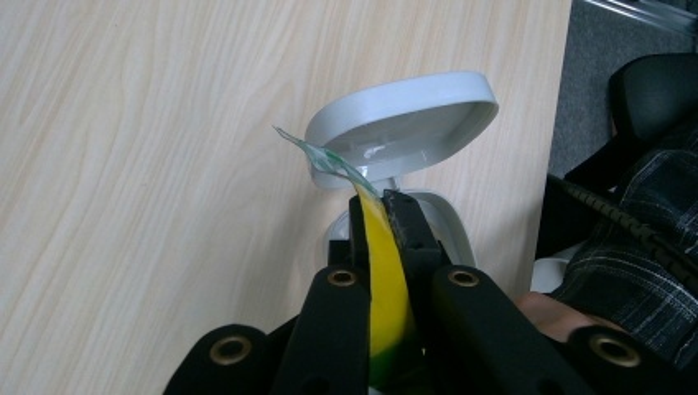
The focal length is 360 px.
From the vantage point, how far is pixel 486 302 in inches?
2.54

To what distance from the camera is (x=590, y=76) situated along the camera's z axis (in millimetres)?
1138

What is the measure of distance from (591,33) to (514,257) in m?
1.24

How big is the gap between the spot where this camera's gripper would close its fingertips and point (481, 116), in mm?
67

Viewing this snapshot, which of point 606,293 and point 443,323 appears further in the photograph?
point 606,293

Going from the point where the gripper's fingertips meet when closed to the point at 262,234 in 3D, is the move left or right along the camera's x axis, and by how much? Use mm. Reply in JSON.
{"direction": "left", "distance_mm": 77}

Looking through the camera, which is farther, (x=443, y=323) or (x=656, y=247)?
(x=656, y=247)

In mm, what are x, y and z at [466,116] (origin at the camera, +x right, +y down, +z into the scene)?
(49, -34, 149)

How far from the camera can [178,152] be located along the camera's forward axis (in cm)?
28.1

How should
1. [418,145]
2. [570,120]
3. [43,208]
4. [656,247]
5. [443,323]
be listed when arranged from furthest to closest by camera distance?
[570,120]
[43,208]
[656,247]
[418,145]
[443,323]

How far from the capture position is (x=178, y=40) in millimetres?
298

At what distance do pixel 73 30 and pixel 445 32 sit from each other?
12.52 inches

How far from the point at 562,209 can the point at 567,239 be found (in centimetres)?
2.8

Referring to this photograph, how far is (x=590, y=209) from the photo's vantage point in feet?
1.07

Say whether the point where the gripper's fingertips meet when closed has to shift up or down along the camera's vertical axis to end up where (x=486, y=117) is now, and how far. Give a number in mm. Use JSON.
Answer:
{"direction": "up", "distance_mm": 39}

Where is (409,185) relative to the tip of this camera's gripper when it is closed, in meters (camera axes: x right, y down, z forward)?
(0.040, -0.018, 0.185)

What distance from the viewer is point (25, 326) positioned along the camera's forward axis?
0.812ft

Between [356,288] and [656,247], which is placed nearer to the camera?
[356,288]

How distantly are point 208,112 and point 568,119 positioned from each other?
115.0 centimetres

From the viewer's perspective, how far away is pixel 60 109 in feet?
0.91

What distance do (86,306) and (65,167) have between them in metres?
0.11

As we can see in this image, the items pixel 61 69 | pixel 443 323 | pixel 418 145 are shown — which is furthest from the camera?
pixel 61 69

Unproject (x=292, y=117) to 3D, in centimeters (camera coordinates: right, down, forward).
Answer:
(-4.7, -6.7, 29.7)

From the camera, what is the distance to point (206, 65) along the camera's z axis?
0.30 metres

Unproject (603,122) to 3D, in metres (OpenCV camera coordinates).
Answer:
(0.800, -0.238, 1.116)

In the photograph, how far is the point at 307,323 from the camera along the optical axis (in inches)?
2.37

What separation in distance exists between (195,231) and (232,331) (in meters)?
0.23
